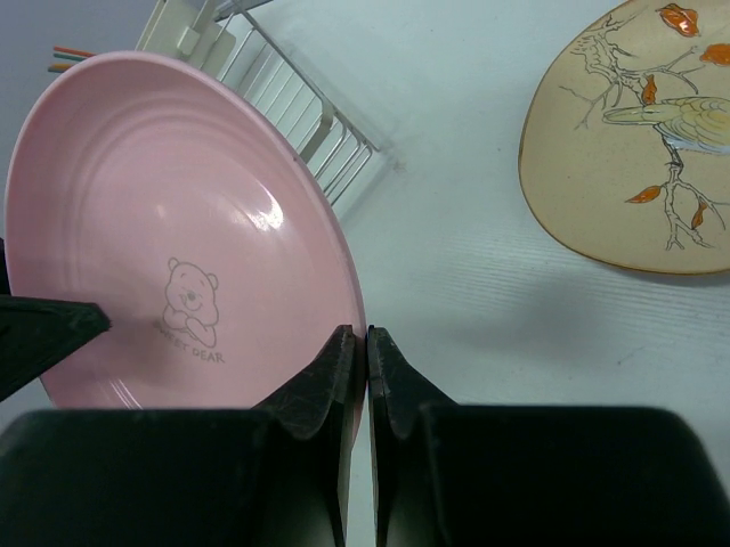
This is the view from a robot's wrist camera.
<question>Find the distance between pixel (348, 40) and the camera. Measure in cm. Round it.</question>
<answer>Roughly 54 cm.</answer>
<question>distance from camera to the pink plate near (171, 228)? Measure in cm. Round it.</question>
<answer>Roughly 19 cm.</answer>
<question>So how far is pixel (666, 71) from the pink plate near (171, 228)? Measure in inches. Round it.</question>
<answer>Roughly 13 in.</answer>
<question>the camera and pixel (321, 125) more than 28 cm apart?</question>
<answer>Yes.</answer>
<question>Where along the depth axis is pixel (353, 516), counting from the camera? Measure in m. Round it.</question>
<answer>Roughly 0.44 m.</answer>
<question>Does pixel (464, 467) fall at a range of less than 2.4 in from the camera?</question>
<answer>Yes.</answer>
